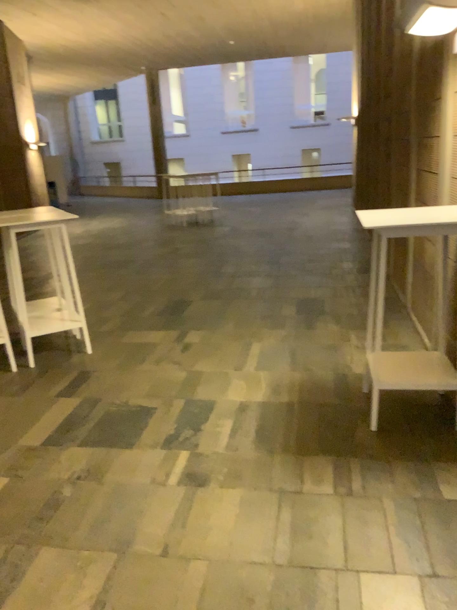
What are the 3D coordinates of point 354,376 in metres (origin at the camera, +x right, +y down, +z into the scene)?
(0.90, 0.55, 3.61)

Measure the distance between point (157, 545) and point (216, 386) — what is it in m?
1.52

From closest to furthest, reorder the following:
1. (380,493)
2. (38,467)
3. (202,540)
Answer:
(202,540) < (380,493) < (38,467)

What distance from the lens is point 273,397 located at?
337 centimetres

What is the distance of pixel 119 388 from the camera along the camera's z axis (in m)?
3.65

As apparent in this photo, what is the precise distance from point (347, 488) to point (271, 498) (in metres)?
0.37

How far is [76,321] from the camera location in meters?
4.34

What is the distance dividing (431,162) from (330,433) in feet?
6.18

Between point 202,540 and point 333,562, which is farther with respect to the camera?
point 202,540

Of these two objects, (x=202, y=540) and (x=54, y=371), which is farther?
(x=54, y=371)

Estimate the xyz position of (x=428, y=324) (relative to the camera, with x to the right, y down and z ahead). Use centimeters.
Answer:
(142, 18, 360)

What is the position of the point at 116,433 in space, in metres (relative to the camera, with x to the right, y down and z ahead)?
(-0.66, 0.81, 3.05)

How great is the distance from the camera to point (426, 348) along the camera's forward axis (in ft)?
12.1

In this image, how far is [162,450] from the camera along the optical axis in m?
2.85

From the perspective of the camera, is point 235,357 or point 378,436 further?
point 235,357

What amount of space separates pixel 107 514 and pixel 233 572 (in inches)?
27.0

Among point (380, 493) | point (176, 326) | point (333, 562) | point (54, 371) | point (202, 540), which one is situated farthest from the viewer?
point (176, 326)

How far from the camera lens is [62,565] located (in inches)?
81.9

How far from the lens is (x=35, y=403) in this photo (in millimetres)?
3500

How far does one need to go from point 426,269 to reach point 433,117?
103 cm

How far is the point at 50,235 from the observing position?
13.5ft

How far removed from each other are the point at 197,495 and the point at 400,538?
0.92 metres

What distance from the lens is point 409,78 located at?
4.41m
